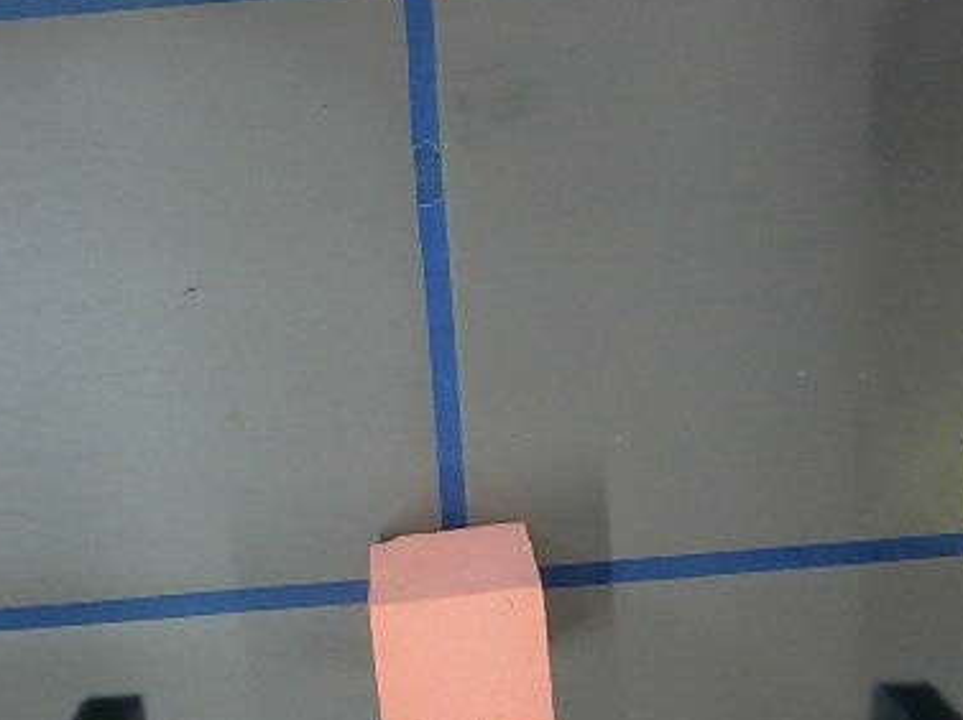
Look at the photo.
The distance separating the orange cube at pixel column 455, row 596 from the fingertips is 25.7 cm.
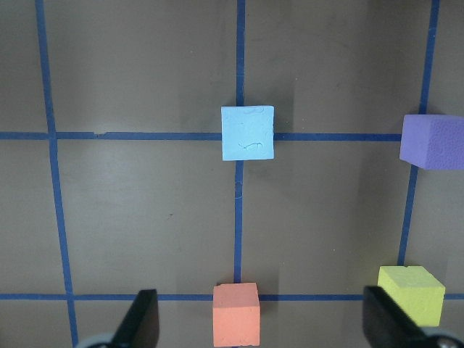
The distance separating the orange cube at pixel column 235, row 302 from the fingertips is 30.6 cm.
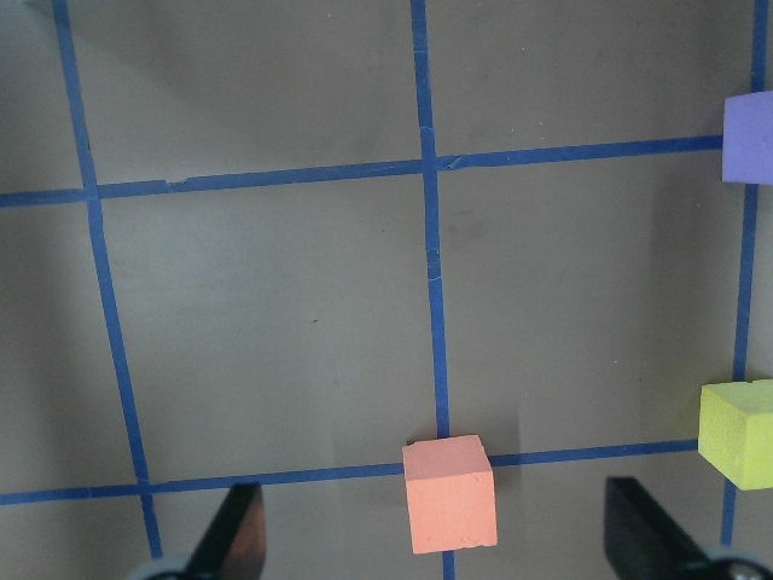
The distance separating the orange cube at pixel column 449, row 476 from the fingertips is 24.6 cm.
